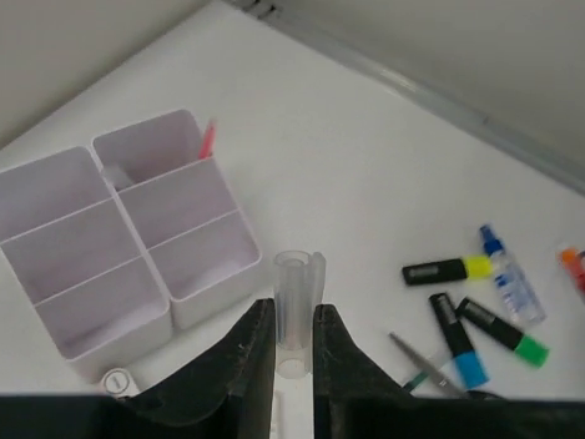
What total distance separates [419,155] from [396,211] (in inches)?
4.13

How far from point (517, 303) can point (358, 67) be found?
42.0cm

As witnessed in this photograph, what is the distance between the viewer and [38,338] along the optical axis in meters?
0.454

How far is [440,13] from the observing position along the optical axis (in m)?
0.714

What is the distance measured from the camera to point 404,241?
22.47 inches

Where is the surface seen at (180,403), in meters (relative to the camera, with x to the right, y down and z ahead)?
(-0.017, 0.028, 0.072)

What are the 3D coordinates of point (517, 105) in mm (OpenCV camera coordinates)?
(344, -174, 745)

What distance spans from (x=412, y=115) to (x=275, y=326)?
1.995ft

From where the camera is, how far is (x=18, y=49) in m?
0.523

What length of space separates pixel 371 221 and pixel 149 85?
0.339 meters

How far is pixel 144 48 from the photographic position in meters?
0.694

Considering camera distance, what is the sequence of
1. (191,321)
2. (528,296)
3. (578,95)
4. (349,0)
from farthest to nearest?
(349,0)
(578,95)
(528,296)
(191,321)

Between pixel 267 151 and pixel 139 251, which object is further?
pixel 267 151

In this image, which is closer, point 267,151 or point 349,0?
point 267,151

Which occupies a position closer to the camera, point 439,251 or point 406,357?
point 406,357

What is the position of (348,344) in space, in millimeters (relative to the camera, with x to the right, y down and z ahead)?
(12, 27, 104)

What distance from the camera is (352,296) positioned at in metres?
0.522

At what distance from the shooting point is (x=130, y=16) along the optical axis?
25.29 inches

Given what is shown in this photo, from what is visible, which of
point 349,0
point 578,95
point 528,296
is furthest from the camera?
point 349,0

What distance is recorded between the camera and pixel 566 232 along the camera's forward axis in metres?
0.611

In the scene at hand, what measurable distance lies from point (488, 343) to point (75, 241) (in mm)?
421

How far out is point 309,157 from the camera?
2.046 feet

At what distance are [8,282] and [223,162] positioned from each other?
26.4 centimetres
